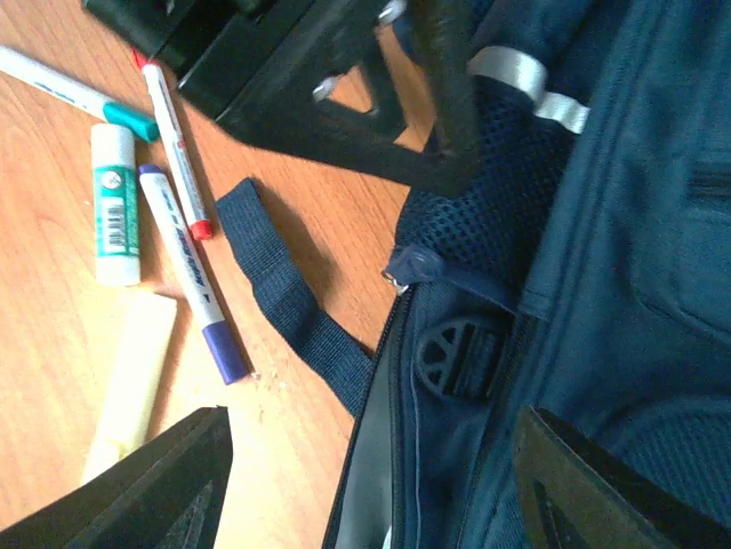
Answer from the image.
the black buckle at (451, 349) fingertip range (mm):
58
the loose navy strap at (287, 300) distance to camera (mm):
202
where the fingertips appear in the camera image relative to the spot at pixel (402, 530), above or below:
above
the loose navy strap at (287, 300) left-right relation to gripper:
left
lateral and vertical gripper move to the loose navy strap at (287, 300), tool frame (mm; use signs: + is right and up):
[-39, -27]
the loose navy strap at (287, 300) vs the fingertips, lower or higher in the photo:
higher
